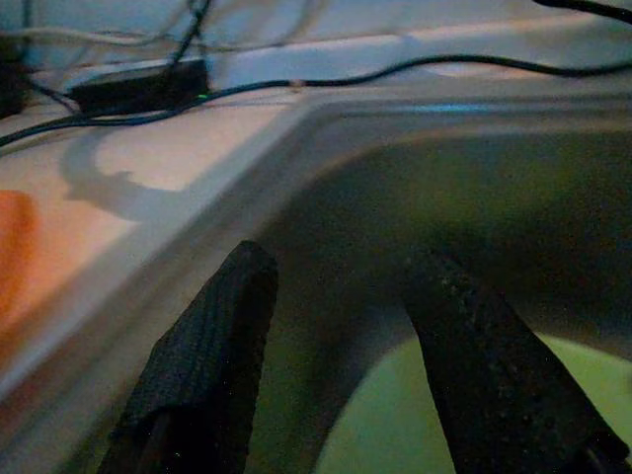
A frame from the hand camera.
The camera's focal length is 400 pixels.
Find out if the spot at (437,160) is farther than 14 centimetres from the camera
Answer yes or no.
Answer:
yes
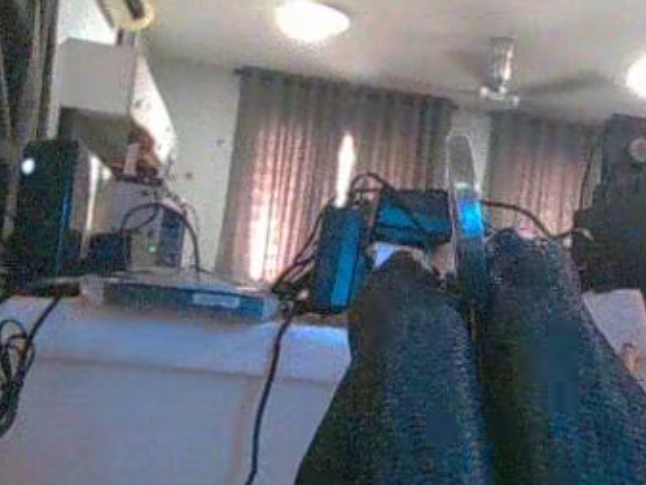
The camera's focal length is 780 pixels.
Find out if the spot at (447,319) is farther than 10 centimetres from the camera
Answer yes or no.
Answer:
no
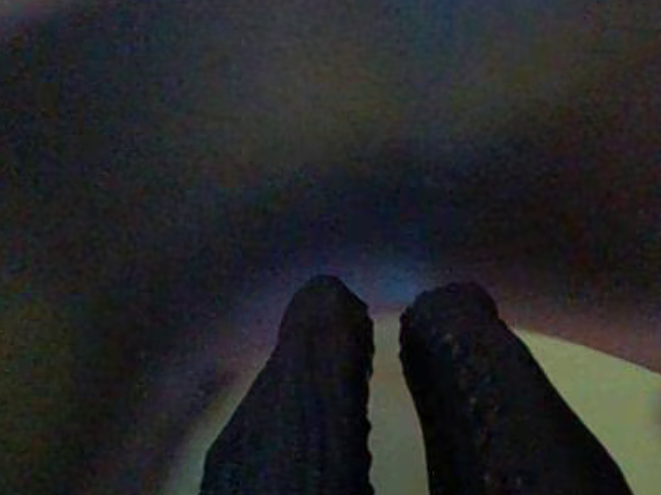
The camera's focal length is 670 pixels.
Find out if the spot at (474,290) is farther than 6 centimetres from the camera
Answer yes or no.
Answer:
yes
